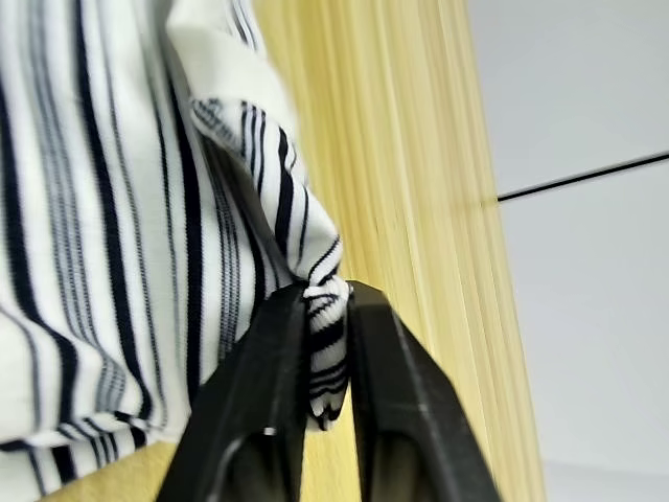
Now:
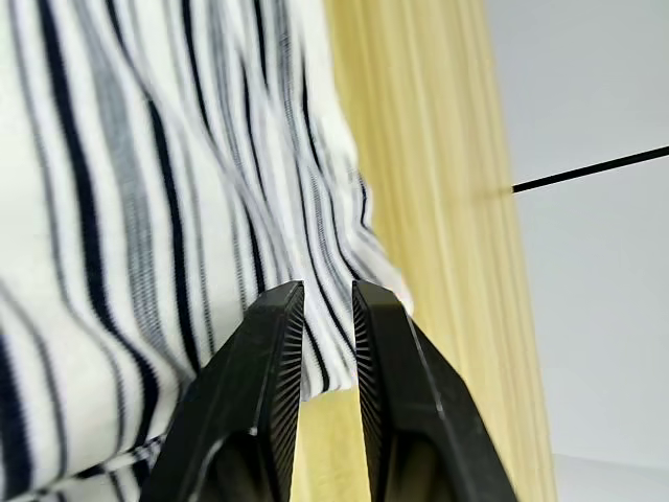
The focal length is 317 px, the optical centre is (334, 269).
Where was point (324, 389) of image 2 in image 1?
hidden
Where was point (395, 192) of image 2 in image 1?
[365, 201]
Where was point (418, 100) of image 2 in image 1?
[392, 113]
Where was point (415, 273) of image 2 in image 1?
[386, 279]
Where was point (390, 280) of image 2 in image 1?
hidden
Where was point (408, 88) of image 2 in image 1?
[381, 102]
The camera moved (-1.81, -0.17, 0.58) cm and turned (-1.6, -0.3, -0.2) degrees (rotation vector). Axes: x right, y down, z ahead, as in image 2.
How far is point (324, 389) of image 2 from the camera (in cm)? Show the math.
Match in image 1: hidden, so can't triangulate
Depth by eye ≈ 12.3 cm
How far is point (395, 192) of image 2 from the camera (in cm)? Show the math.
Match in image 1: (365, 201)
Lens distortion: small
Corrected for the turn = (365, 201) rotated by (1.6, 0.3, 0.2) degrees = (367, 192)
Shift in x = 367 - 395 = -28 px
Pixels from centre = 367 - 334 = 33 px
Depth = (focal length · move right - pixels from centre · move ahead) / shift = (317 · (-1.81) - 33 · 0.58) / (-28) = (-573.77 - 19.14) / (-28) = -592.91 / (-28) = 21.2 cm
